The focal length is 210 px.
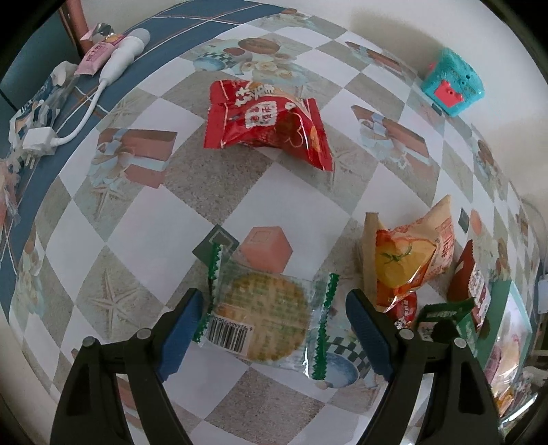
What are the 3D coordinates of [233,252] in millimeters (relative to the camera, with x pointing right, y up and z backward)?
(-25, -10, -128)

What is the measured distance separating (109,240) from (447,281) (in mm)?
283

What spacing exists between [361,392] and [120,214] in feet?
0.733

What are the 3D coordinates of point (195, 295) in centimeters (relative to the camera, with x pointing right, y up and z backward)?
(-4.1, -3.1, -10.1)

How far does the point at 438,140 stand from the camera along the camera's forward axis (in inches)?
6.87

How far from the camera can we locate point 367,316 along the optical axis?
0.085 m

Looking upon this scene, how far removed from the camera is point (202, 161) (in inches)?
5.40

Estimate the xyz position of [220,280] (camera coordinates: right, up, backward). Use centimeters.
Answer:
(-2.8, -2.4, -10.9)

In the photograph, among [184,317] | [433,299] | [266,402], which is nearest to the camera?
[184,317]

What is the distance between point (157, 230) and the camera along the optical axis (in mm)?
125

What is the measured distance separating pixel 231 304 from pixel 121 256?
3.41 inches

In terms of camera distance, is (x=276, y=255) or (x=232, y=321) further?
(x=276, y=255)

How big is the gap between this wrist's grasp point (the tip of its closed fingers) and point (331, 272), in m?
0.039

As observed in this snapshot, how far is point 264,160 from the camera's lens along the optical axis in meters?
0.142

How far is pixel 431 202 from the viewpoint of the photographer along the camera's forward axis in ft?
0.502

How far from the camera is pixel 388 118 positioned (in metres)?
0.167

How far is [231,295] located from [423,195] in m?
0.179

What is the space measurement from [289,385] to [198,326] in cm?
7.3

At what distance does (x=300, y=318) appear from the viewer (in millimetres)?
108

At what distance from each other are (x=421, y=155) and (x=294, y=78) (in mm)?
149

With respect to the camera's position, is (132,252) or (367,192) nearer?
(132,252)

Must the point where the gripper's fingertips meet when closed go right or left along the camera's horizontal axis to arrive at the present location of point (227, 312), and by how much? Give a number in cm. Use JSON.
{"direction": "left", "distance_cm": 2.4}

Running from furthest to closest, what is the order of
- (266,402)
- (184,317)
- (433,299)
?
1. (433,299)
2. (266,402)
3. (184,317)

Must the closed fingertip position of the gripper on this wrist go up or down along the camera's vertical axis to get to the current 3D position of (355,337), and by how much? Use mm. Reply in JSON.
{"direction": "down", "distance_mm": 35}

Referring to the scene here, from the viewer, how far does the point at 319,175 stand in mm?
144

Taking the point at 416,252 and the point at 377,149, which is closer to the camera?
the point at 416,252

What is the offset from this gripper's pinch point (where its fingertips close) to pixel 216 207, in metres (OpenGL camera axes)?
(-0.036, 0.053, -0.002)
